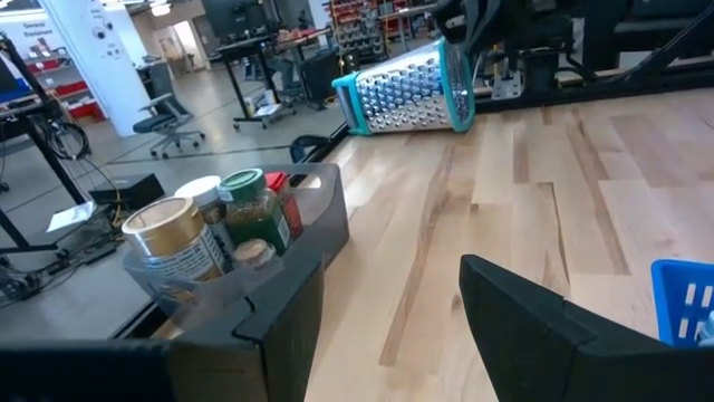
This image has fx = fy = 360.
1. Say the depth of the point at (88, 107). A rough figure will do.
217 in
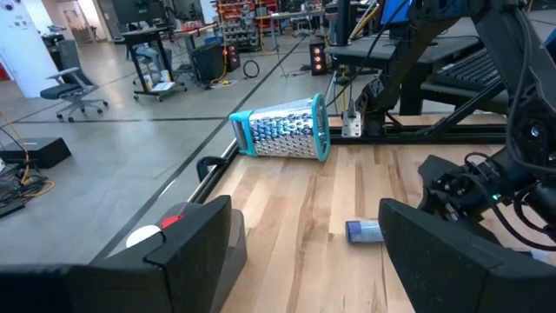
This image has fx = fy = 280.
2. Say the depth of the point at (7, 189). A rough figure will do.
96 in
